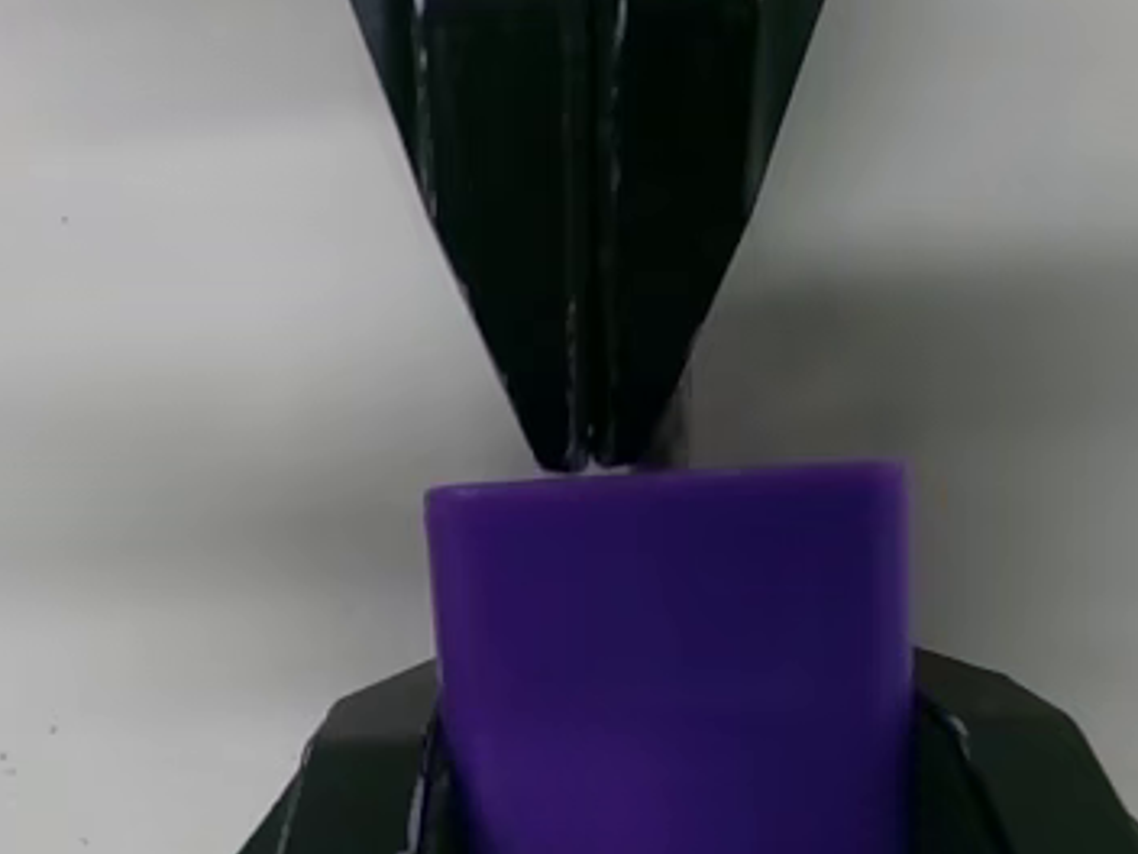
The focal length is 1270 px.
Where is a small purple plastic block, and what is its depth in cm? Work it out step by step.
Location: (674, 651)
Endpoints: (443, 719), (908, 696)
Size in pixels = √((908 − 443)² + (719 − 696)²) = 466 px
Physical size ≈ 2.8 cm
Depth = focal length × physical size ÷ size in pixels = 1270 × 2.8 ÷ 466 = 7.6 cm
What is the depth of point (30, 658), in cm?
10.4
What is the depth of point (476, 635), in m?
0.076
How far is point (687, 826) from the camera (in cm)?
7.7
